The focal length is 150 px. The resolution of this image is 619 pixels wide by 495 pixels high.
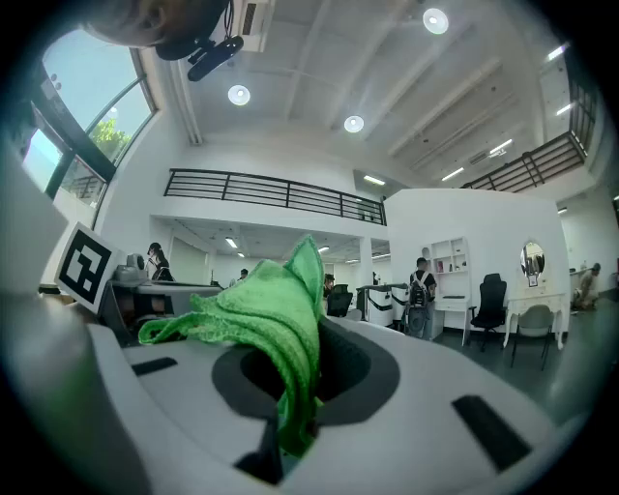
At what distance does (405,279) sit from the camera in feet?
9.940

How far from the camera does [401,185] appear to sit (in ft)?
15.926

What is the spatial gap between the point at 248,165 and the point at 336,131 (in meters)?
3.247

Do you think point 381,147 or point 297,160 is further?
point 381,147

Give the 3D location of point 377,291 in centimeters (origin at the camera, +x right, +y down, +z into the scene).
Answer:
(129.7, 88.6, 255.9)

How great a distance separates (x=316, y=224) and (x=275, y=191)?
1.228 m

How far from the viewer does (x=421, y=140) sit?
12.302 feet

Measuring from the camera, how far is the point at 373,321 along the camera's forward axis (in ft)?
8.047

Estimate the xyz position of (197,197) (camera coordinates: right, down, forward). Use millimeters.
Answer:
(-2304, -978, 2503)

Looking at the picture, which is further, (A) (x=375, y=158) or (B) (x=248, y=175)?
(A) (x=375, y=158)

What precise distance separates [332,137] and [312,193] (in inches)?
93.76

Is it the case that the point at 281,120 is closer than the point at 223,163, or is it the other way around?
the point at 223,163

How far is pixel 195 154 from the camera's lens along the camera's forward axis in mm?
2834

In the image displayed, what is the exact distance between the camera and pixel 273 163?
340.7cm

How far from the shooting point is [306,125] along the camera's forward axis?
151.47 inches

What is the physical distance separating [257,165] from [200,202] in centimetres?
164.1

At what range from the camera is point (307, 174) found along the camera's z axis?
365.0cm
